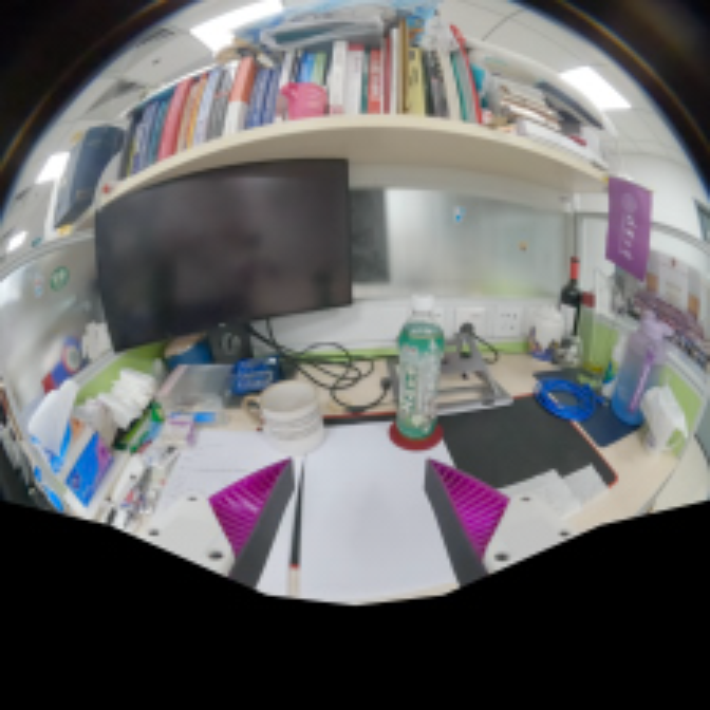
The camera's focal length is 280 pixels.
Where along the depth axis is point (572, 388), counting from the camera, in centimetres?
46.9
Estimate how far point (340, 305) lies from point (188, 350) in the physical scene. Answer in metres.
0.372
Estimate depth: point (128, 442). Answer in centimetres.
37.1
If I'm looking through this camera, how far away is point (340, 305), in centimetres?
58.4
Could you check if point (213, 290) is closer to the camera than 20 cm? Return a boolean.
false
